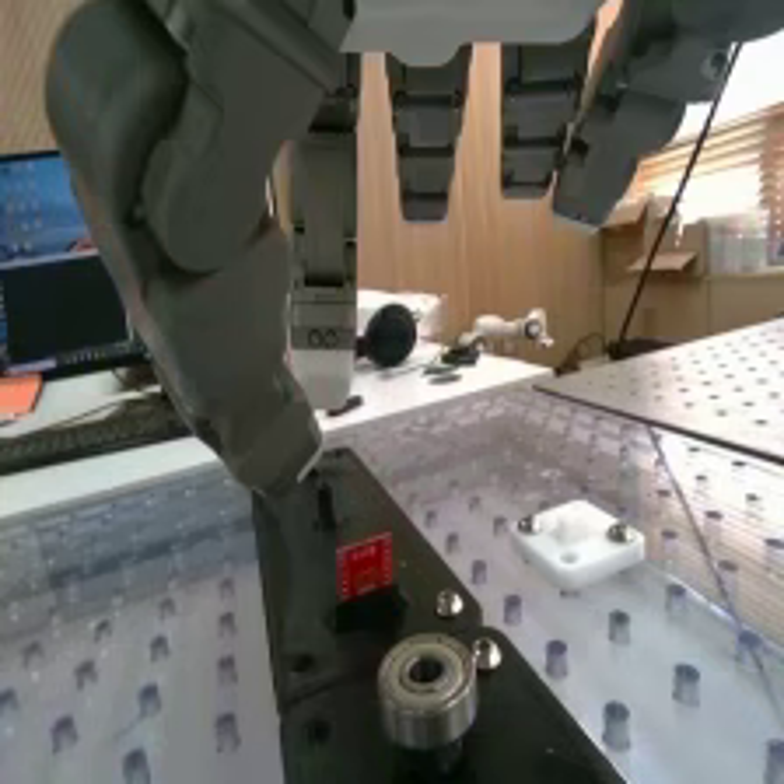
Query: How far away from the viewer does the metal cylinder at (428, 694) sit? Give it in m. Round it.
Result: About 0.11 m.
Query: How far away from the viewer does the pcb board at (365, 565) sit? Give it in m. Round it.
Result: About 0.16 m.
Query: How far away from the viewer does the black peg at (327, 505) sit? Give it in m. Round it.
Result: About 0.23 m.
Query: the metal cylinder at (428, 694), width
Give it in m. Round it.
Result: About 0.02 m.
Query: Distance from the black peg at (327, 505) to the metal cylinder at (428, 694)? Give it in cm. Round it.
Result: About 13 cm.
